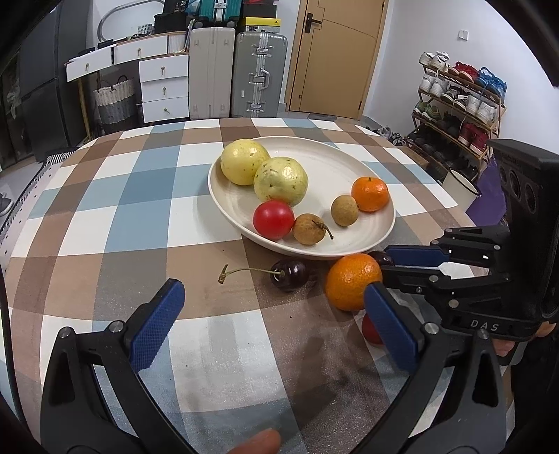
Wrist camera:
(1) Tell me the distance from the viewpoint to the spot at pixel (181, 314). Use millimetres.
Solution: ~163 millimetres
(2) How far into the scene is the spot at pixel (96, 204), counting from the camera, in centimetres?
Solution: ~23.7 centimetres
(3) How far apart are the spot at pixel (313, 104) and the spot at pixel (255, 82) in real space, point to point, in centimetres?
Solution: ~113.5 centimetres
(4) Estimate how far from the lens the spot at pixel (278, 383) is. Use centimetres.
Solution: ~13.2 centimetres
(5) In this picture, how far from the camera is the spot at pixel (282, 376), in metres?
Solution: ~0.137 metres
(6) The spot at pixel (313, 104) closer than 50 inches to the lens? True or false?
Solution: false
